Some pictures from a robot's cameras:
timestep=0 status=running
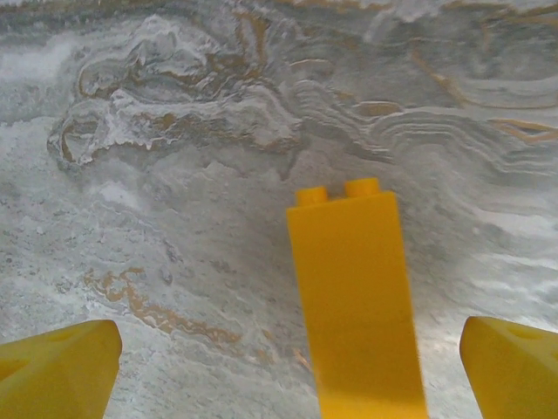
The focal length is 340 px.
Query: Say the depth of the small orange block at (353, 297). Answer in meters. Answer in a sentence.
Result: In this image, the depth of the small orange block at (353, 297) is roughly 0.104 m.
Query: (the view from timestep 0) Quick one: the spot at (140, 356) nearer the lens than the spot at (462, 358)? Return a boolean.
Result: false
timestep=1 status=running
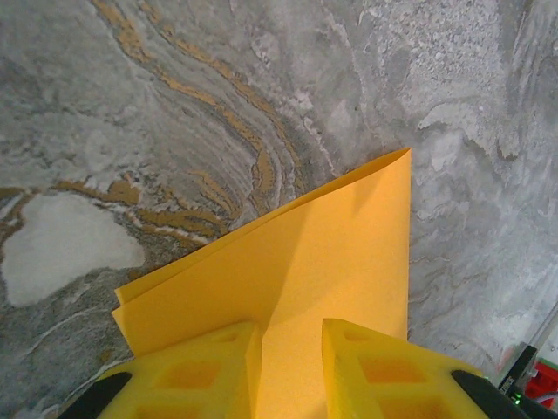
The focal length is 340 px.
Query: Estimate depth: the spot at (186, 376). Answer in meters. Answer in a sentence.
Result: Seen from the camera, the spot at (186, 376) lies at a depth of 0.070 m.
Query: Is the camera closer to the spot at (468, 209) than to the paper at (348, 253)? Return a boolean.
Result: false
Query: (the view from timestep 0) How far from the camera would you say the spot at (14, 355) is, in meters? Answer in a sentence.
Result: The spot at (14, 355) has a depth from the camera of 0.072 m.
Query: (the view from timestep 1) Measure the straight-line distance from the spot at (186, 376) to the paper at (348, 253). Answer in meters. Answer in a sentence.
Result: Measured in 3D, the distance from the spot at (186, 376) to the paper at (348, 253) is 0.059 m.
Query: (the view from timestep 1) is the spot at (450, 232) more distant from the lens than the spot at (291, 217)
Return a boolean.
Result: true
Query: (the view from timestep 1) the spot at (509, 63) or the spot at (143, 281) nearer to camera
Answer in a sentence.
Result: Of the spot at (509, 63) and the spot at (143, 281), the lower depth value goes to the spot at (143, 281).
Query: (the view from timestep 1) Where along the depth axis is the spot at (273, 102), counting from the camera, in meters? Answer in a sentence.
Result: The depth of the spot at (273, 102) is 0.077 m.
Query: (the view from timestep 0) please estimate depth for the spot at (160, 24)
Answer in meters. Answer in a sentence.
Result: The spot at (160, 24) sits 0.131 m from the camera.
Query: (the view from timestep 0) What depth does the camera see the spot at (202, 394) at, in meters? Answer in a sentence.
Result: The distance from the camera to the spot at (202, 394) is 0.143 m.
